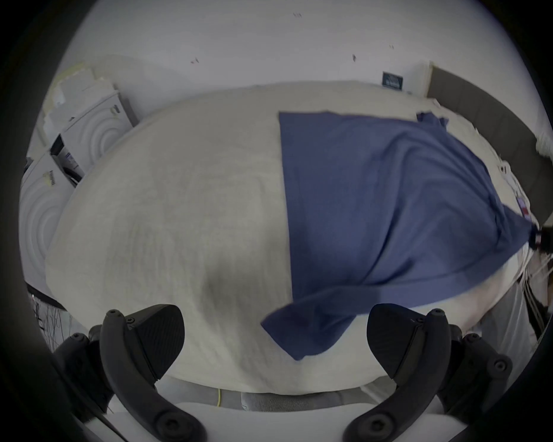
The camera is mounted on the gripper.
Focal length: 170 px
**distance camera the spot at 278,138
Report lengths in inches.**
12.0 inches

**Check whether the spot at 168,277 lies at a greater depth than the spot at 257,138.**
No

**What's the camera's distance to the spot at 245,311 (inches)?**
5.6 inches

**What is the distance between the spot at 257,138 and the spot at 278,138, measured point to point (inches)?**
1.7 inches

